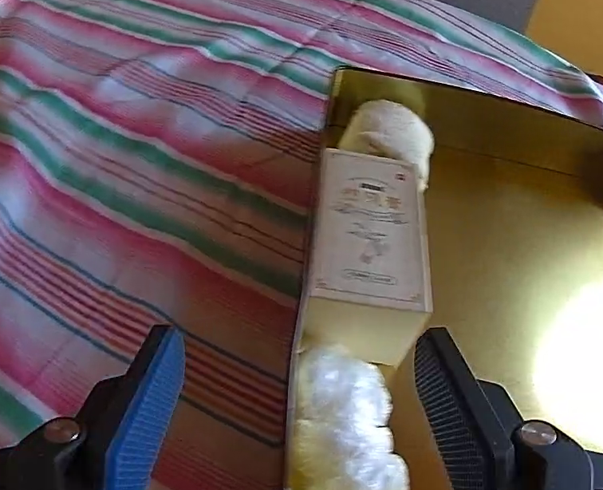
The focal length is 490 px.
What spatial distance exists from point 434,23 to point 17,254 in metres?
0.451

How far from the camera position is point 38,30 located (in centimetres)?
38.4

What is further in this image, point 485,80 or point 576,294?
point 485,80

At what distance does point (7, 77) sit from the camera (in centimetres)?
32.5

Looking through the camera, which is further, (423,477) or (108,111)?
(108,111)

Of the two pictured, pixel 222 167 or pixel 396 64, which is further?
pixel 396 64

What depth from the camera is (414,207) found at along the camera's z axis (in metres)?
0.237

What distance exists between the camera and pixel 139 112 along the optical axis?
0.332 meters

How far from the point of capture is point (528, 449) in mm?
73

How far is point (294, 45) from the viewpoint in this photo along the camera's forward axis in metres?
0.418

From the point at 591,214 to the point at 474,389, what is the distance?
0.316 meters

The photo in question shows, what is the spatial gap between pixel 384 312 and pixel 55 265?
17.5 centimetres

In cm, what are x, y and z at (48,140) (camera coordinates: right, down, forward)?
(-17.1, -6.7, 29.4)

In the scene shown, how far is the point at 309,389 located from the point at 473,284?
140 mm

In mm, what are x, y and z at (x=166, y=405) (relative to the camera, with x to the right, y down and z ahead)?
(-30, 36, 103)

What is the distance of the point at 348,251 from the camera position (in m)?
0.212

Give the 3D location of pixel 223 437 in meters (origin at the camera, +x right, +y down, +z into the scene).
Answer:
(-0.034, 0.086, 0.206)

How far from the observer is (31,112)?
30.3cm

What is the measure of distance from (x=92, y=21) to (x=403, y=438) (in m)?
0.437

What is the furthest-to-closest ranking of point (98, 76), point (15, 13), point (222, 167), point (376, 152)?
point (15, 13) → point (98, 76) → point (222, 167) → point (376, 152)

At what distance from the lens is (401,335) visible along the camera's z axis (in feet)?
0.685

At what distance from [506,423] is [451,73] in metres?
0.411

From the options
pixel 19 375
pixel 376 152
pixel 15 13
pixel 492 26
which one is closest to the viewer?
pixel 19 375
